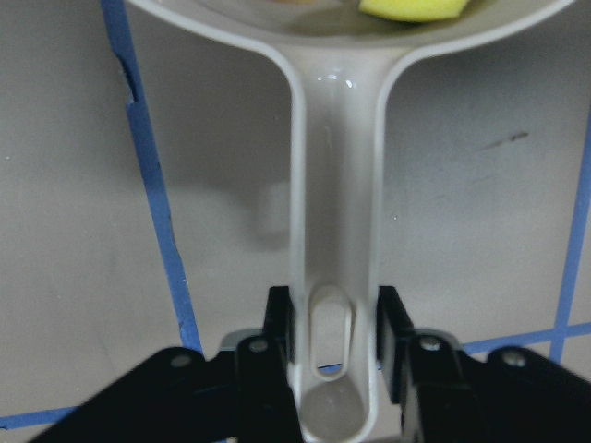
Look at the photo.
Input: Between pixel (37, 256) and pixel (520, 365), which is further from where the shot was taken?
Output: pixel (37, 256)
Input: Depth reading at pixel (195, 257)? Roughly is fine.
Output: 23 centimetres
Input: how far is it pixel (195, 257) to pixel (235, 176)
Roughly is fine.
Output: 5 centimetres
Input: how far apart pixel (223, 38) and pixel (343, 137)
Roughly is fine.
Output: 6 centimetres
